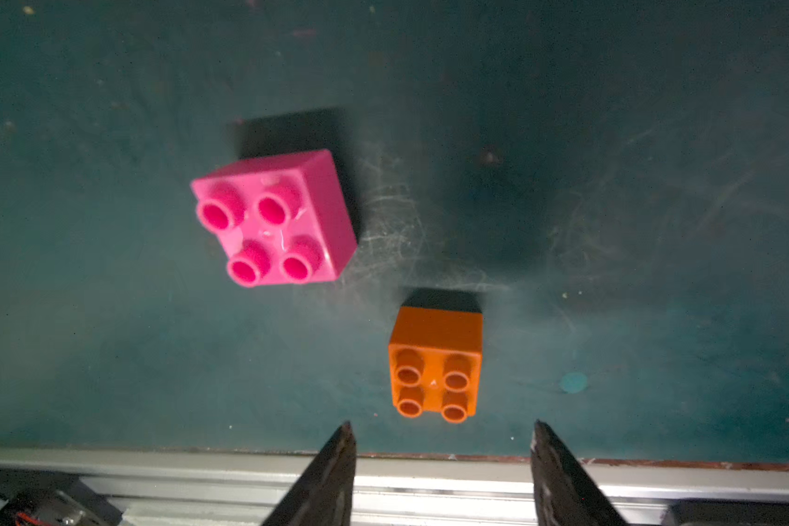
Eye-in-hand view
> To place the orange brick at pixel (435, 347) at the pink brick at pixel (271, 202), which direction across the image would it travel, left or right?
left
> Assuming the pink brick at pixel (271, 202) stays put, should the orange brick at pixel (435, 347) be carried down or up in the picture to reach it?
up
